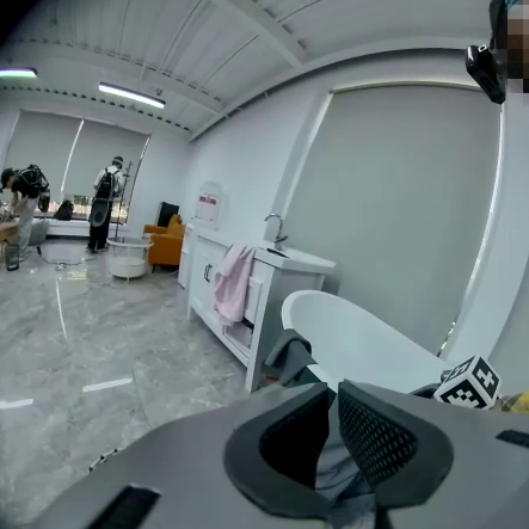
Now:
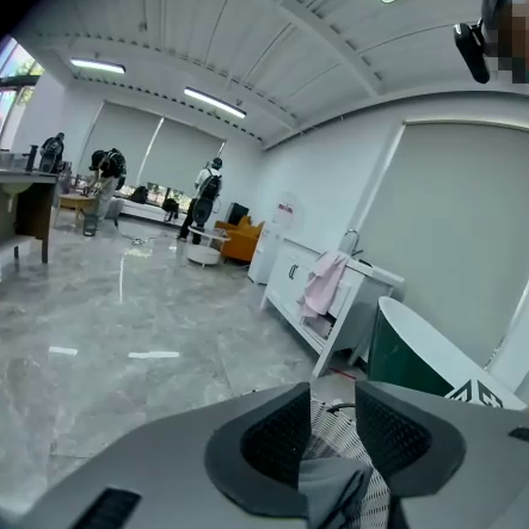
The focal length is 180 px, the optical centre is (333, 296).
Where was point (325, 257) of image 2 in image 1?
[230, 251]
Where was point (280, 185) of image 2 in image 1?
[204, 176]
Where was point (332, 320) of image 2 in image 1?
[250, 325]
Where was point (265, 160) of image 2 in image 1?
[193, 151]
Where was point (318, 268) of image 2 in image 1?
[224, 266]
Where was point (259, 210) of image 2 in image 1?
[186, 206]
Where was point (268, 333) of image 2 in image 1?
[193, 349]
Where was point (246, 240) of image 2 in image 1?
[171, 242]
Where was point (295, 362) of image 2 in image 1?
[224, 378]
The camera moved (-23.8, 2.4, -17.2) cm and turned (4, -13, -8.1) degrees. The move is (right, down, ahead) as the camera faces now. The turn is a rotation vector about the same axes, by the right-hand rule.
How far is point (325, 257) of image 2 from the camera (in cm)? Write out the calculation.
Match in image 1: (230, 251)
Lens distortion: too large to triangulate
Depth by eye ≈ 112.5 cm
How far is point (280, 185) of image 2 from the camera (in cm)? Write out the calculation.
Match in image 1: (204, 176)
Lens distortion: too large to triangulate
Depth by eye ≈ 292.5 cm
